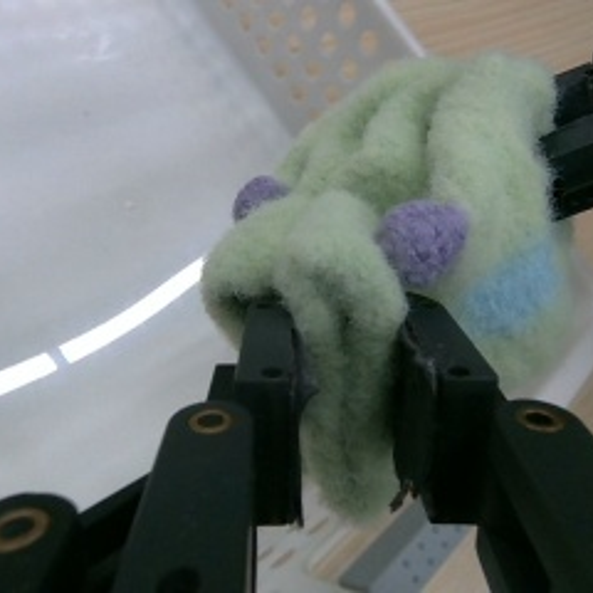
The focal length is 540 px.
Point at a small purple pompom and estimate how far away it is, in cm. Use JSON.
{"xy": [423, 226], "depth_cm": 8.5}
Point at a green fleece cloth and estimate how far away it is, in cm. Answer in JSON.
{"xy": [468, 105], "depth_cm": 10.7}
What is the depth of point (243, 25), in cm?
26.7
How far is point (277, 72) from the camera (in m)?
0.265
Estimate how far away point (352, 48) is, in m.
0.228
